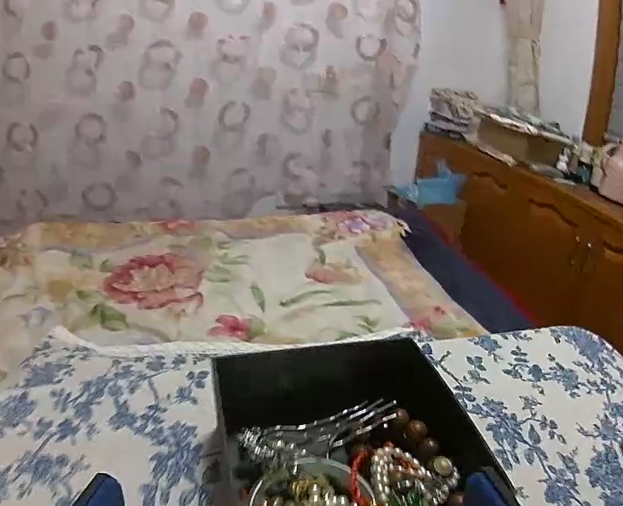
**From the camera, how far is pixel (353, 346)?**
25.9 cm

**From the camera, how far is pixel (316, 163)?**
210.0 cm

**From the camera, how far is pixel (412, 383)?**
26.0 cm

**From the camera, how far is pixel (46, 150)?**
165.5 cm

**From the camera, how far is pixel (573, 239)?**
134.6 cm

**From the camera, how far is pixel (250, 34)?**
177.4 cm

